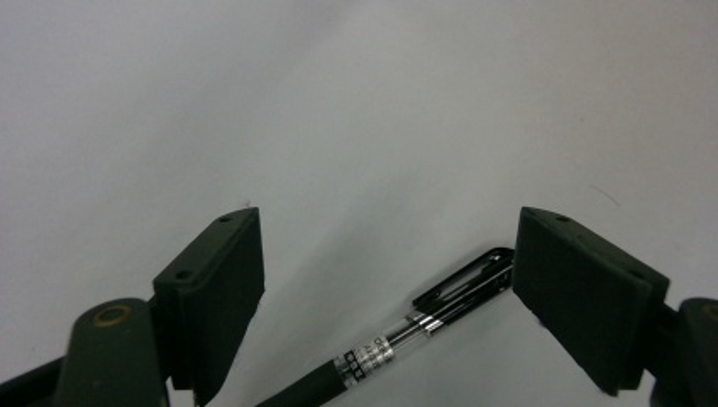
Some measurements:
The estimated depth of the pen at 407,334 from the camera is 5.4 inches.
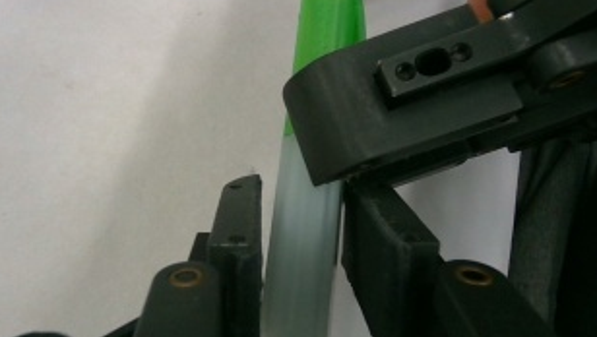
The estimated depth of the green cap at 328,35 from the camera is 3.9 inches.
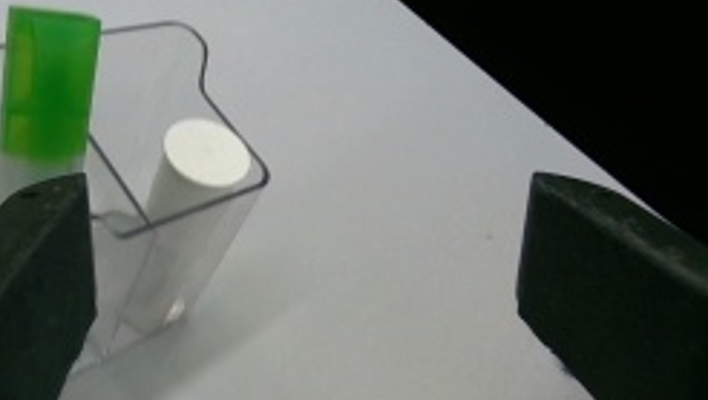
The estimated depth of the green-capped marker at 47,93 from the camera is 6.2 inches.
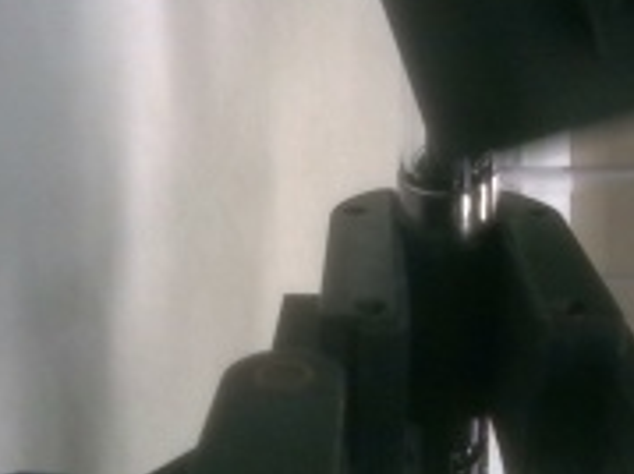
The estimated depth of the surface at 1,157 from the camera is 3.8 inches.
